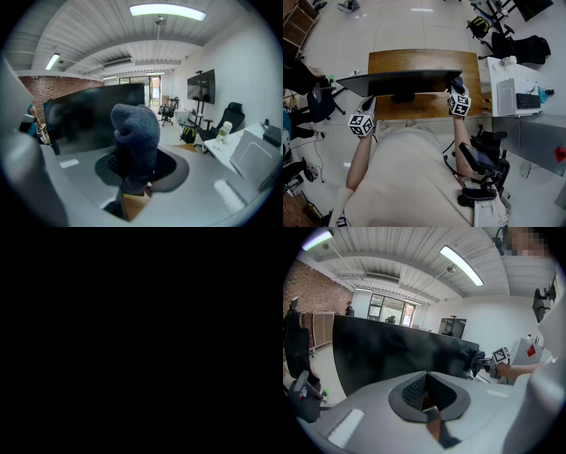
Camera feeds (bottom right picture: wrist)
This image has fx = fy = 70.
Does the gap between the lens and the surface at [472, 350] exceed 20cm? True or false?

true

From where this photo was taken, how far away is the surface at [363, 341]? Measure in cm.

11.3cm

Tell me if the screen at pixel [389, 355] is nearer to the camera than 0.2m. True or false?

true

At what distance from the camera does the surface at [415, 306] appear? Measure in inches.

192.5in

